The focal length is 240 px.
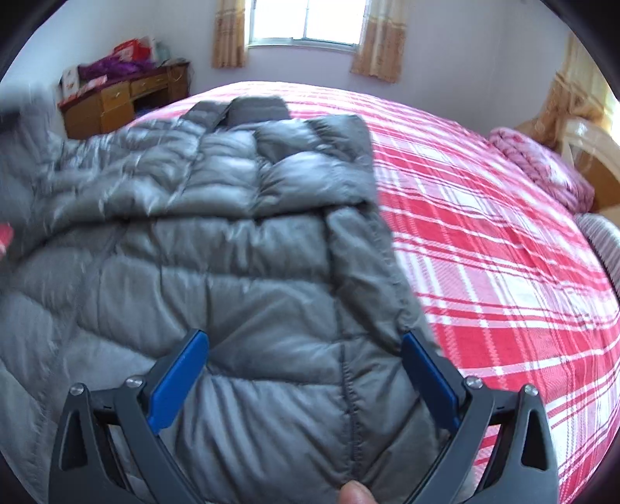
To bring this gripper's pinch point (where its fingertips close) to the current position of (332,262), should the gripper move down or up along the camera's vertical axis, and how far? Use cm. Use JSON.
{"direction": "up", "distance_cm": 3.8}

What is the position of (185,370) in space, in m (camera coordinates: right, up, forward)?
(-0.048, -0.043, 0.082)

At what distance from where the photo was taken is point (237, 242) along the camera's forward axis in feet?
0.463

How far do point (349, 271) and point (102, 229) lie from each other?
187 mm

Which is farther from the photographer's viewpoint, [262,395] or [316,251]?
[316,251]

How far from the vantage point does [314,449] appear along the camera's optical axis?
0.254 feet

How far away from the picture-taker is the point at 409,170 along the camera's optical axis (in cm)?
29.5

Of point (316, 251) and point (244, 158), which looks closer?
point (316, 251)

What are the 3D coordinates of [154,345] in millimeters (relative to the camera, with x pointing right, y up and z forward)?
(-74, -40, 97)

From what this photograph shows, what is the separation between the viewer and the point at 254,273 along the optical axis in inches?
5.18

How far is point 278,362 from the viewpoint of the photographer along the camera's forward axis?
10.5cm

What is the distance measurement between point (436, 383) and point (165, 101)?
2.189 meters

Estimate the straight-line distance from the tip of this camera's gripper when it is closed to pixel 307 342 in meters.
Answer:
0.018

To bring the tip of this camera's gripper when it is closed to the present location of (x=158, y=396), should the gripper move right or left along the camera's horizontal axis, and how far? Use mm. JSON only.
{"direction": "left", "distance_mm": 49}

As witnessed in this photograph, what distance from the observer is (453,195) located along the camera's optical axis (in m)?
0.269

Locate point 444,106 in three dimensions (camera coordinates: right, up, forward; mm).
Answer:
(1173, 1316, 1385)

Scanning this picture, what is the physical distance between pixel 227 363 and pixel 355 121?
27.9 cm

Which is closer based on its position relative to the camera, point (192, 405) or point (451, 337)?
point (192, 405)

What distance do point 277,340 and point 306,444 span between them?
5.2cm

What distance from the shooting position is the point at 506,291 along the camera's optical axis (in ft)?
0.521

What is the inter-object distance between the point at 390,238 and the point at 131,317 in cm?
16.2

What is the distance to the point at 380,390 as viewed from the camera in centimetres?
9.6

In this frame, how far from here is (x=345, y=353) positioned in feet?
0.361

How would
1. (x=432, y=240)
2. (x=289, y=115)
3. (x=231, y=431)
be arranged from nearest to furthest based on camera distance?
(x=231, y=431) → (x=432, y=240) → (x=289, y=115)

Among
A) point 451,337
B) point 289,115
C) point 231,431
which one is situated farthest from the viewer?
point 289,115

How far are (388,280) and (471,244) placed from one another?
149 millimetres

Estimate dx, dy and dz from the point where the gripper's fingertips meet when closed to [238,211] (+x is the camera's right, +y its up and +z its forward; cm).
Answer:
(-4.6, 7.3, 2.7)
